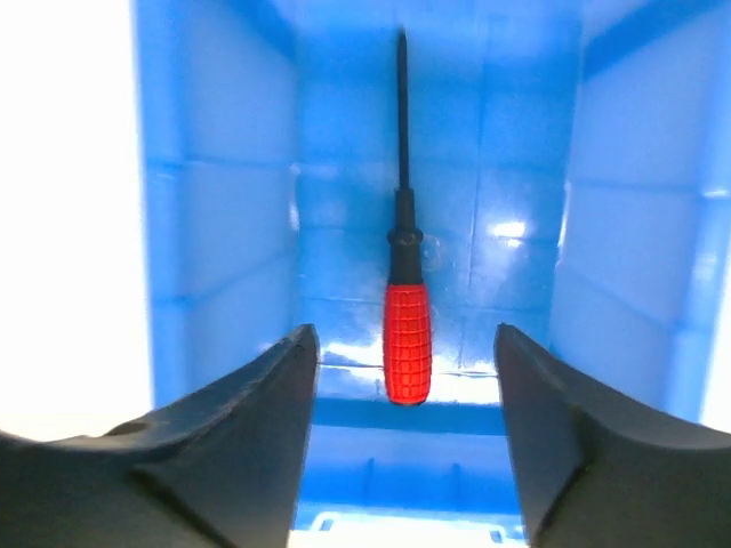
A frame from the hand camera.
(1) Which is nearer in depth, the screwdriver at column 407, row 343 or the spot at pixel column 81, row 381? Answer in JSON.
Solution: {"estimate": "screwdriver at column 407, row 343"}
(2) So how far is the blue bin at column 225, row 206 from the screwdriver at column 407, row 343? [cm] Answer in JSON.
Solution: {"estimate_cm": 10.5}
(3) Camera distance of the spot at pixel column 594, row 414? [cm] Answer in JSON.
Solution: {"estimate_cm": 7.7}
